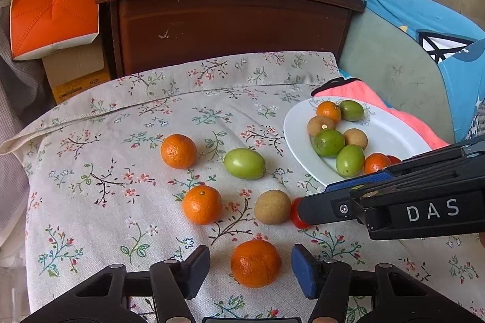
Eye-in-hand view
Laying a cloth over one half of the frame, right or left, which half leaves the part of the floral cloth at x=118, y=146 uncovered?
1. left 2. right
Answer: 2
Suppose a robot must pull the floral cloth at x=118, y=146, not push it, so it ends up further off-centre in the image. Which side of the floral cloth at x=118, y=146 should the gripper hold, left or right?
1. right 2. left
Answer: 2
